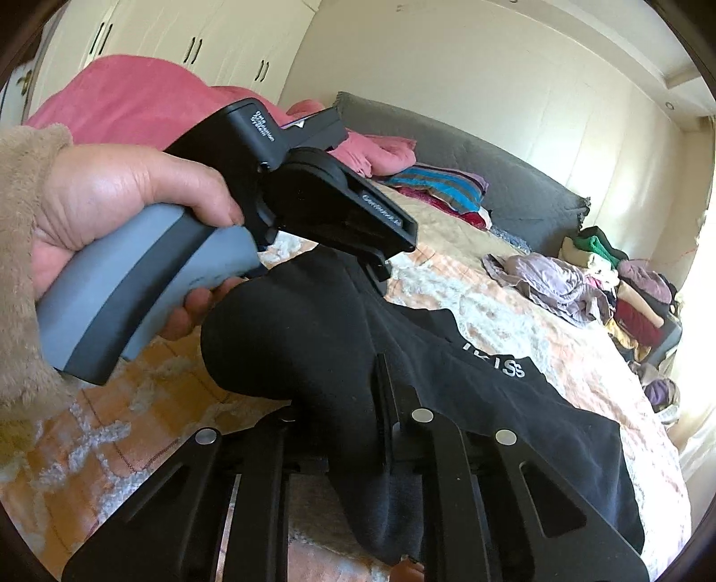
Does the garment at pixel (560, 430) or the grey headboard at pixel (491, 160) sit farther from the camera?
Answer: grey headboard
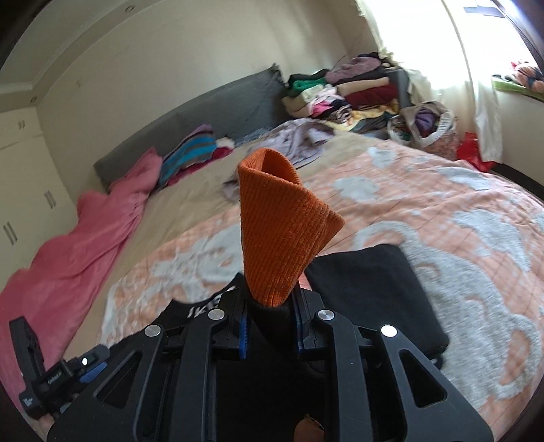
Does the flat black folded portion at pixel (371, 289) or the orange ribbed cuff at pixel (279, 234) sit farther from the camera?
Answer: flat black folded portion
